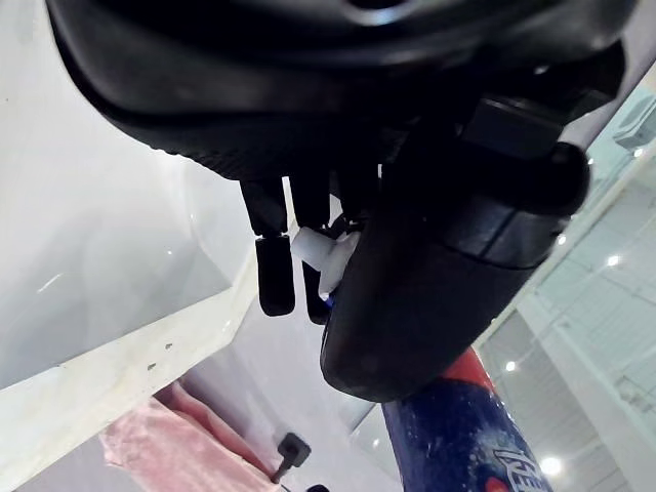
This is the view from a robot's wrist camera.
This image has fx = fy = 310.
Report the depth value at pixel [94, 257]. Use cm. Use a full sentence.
The depth of pixel [94, 257] is 34.5 cm.

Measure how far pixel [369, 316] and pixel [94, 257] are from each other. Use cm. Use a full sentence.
The segment joining pixel [369, 316] and pixel [94, 257] has a length of 39.5 cm.

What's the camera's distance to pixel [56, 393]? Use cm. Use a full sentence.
The camera sees pixel [56, 393] at a depth of 32.9 cm.

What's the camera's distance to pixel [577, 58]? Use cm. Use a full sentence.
Looking through the camera, pixel [577, 58] is about 4.5 cm away.

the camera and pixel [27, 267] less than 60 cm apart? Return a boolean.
true

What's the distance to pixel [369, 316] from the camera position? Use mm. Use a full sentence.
From the viewpoint of this photo, pixel [369, 316] is 66 mm away.

